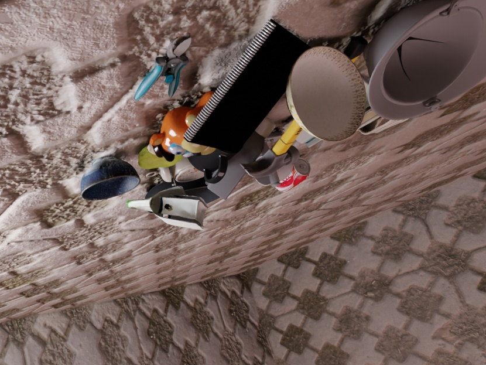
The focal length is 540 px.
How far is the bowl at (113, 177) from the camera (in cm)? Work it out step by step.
Edge pixels: (80, 179), (140, 179)
True size ~ 11.2 cm
Size in pixels = 140 - 80 = 60 px
Distance from the camera = focal length * true size / size in pixels = 540 * 11.2 / 60 = 100.8 cm
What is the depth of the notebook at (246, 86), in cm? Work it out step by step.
Edge pixels: (291, 32), (209, 146)
True size ~ 21.2 cm
Size in pixels = sqrt((291 - 209)**2 + (146 - 32)**2) = 140 px
Distance from the camera = focal length * true size / size in pixels = 540 * 21.2 / 140 = 81.8 cm
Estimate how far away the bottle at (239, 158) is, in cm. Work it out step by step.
Edge pixels: (275, 125), (213, 192)
True size ~ 18.2 cm
Size in pixels = sqrt((275 - 213)**2 + (192 - 125)**2) = 91 px
Distance from the camera = focal length * true size / size in pixels = 540 * 18.2 / 91 = 108.0 cm
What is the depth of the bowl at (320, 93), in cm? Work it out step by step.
Edge pixels: (325, 46), (326, 141)
True size ~ 14.6 cm
Size in pixels = sqrt((326 - 325)**2 + (141 - 46)**2) = 95 px
Distance from the camera = focal length * true size / size in pixels = 540 * 14.6 / 95 = 83.0 cm
